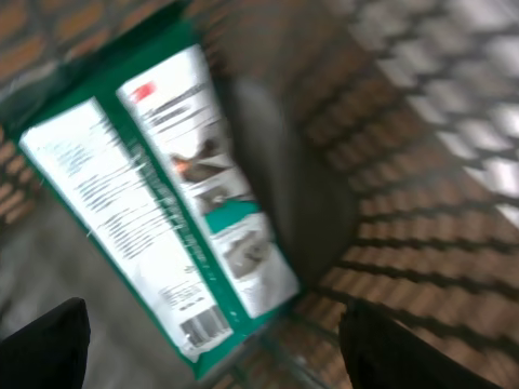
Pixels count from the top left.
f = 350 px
How far are the tips of the gripper jaws from the green pouch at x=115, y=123 (cm)? Answer: I estimate 17.0 cm.
